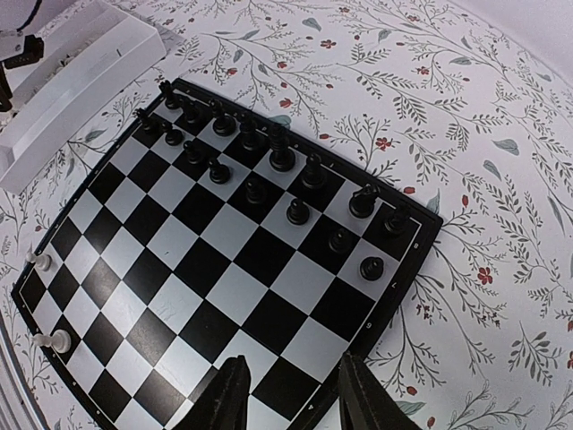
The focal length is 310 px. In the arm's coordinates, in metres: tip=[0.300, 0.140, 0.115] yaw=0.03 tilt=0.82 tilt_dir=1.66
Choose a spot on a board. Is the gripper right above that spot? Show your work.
Board: at (174, 277)
Spot straight below the gripper: (302, 350)
Error right in the picture ≈ -0.089 m
Error up in the picture ≈ 0.050 m
Picture right, in the arm's axes = (cos(yaw), sin(yaw)) = (cos(0.03), sin(0.03)) = (1.000, 0.030)
Picture up, in the arm's axes = (-sin(yaw), cos(yaw)) = (-0.030, 1.000)
Move = error right × picture right + error up × picture up = -0.089 × (1.000, 0.030) + 0.050 × (-0.030, 1.000) = (-0.090, 0.047) m
New position = tip + move = (0.300, 0.140) + (-0.090, 0.047) = (0.210, 0.187) m
Distance to move = √((-0.090)² + 0.047²) = 0.102 m
Lined up (within 0.02 m)? 0.102 ≥ 0.02, so no
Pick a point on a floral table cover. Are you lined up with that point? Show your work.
Floral table cover: at (414, 90)
Spot straight below the gripper: (302, 350)
Error right in the picture ≈ 0.121 m
Error up in the picture ≈ 0.223 m
Picture right, in the arm's axes = (cos(yaw), sin(yaw)) = (cos(0.03), sin(0.03)) = (1.000, 0.030)
Picture up, in the arm's axes = (-sin(yaw), cos(yaw)) = (-0.030, 1.000)
Move = error right × picture right + error up × picture up = 0.121 × (1.000, 0.030) + 0.223 × (-0.030, 1.000) = (0.114, 0.227) m
New position = tip + move = (0.300, 0.140) + (0.114, 0.227) = (0.414, 0.367) m
Distance to move = √(0.114² + 0.227²) = 0.254 m
Lined up (within 0.02 m)? 0.254 ≥ 0.02, so no
